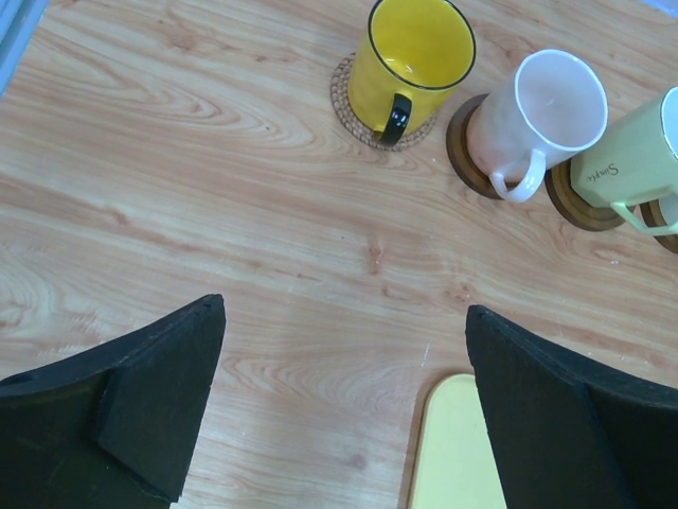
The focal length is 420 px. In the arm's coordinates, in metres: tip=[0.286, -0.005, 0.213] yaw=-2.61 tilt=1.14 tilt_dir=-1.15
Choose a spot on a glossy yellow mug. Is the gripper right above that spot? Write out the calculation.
Glossy yellow mug: at (415, 53)
Where the gripper would land: (288, 339)
Offset right in the picture ≈ 0.095 m
Offset up in the picture ≈ 0.261 m
Picture right, in the arm's axes = (cos(yaw), sin(yaw)) = (cos(-2.61), sin(-2.61)) = (-0.862, -0.507)
Picture up, in the arm's axes = (-sin(yaw), cos(yaw)) = (0.507, -0.862)
Move = offset right × picture right + offset up × picture up = 0.095 × (-0.862, -0.507) + 0.261 × (0.507, -0.862) = (0.050, -0.273) m
Target = tip + move = (0.286, -0.005) + (0.050, -0.273) = (0.336, -0.278) m
Distance to move = √(0.050² + (-0.273)²) = 0.278 m
Lined up (within 0.02 m)? 0.278 ≥ 0.02, so no
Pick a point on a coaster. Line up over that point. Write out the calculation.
Coaster: at (352, 122)
Where the gripper would land: (288, 339)
Offset right in the picture ≈ 0.045 m
Offset up in the picture ≈ 0.199 m
Picture right, in the arm's axes = (cos(yaw), sin(yaw)) = (cos(-2.61), sin(-2.61)) = (-0.862, -0.507)
Picture up, in the arm's axes = (-sin(yaw), cos(yaw)) = (0.507, -0.862)
Move = offset right × picture right + offset up × picture up = 0.045 × (-0.862, -0.507) + 0.199 × (0.507, -0.862) = (0.062, -0.194) m
Target = tip + move = (0.286, -0.005) + (0.062, -0.194) = (0.348, -0.199) m
Distance to move = √(0.062² + (-0.194)²) = 0.204 m
Lined up to begin with (within 0.02 m)? 0.204 ≥ 0.02, so no
